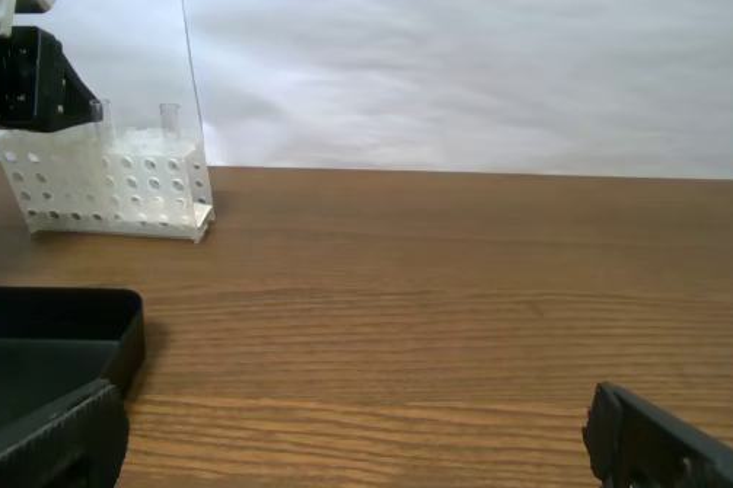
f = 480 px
Q: What lateral offset do the fingertips have to make up to be aligned with the black tray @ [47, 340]? Answer in a sentence.
A: Measured sideways from the fingers, the position of the black tray is 228mm to the left.
Q: How far is the black tray beyond where the jaws currently end, along the gripper axis? Answer in a sentence.
A: For the fingertips to be even with the black tray, the arm must advance 201mm.
